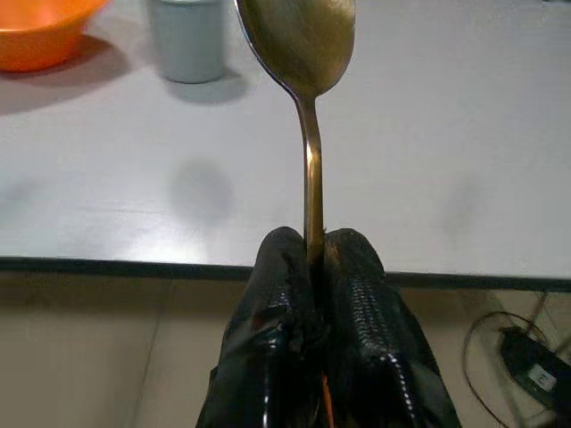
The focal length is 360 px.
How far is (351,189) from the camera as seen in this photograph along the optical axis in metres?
0.268

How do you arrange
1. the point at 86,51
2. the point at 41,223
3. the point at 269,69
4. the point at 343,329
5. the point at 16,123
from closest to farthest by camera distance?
the point at 343,329
the point at 269,69
the point at 41,223
the point at 16,123
the point at 86,51

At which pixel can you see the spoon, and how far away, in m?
(303, 54), 0.111 m

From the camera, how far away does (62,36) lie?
0.325 metres

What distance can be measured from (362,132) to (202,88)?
0.161m

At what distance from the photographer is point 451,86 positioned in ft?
1.332

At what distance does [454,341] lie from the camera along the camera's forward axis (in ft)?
3.153

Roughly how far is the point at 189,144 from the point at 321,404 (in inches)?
10.05

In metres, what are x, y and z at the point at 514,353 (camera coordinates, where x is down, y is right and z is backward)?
(0.359, 0.573, -0.905)

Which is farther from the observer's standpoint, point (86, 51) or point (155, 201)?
point (86, 51)

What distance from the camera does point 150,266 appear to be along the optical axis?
21.2 cm

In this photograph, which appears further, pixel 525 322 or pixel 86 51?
pixel 525 322

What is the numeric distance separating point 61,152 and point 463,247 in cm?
29.6

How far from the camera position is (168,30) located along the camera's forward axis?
0.320 metres

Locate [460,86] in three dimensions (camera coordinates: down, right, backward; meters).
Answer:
(-0.141, 0.198, -0.408)

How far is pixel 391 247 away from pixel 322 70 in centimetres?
14.9

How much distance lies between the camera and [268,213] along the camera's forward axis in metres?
0.245

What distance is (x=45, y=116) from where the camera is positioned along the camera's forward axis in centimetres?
30.1
